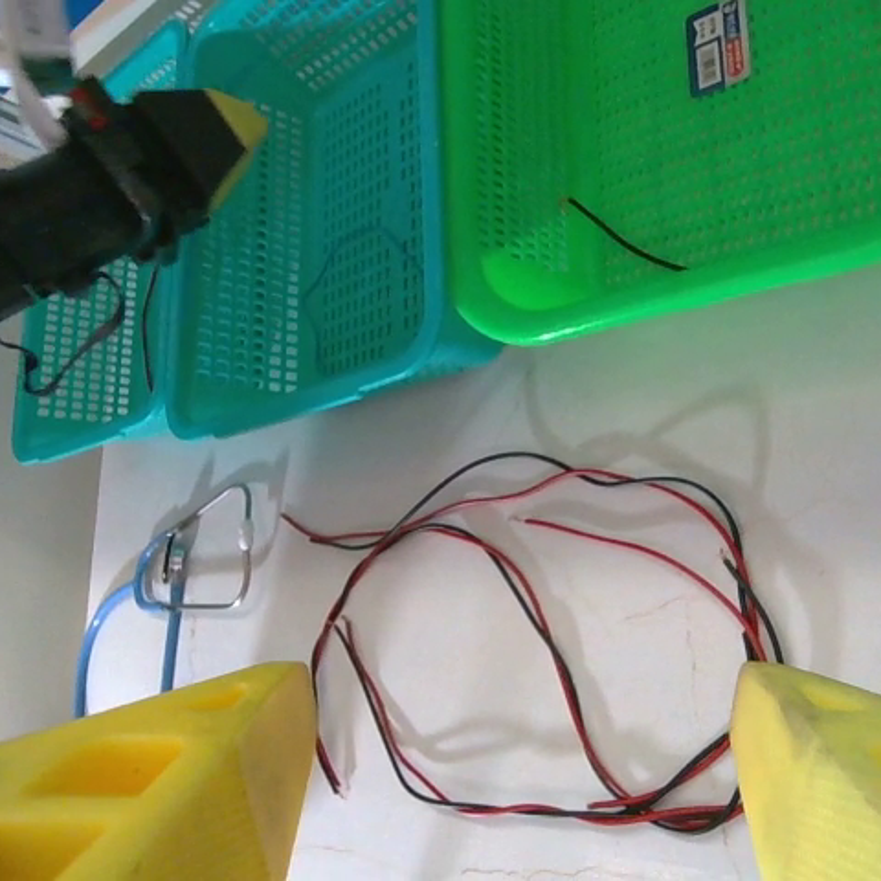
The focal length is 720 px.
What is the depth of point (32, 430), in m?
0.66
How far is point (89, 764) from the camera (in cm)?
7.0
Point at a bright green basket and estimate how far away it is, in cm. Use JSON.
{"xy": [760, 184], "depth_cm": 38.2}
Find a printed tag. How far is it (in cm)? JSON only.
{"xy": [707, 55], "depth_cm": 41.0}
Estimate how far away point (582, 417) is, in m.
0.43
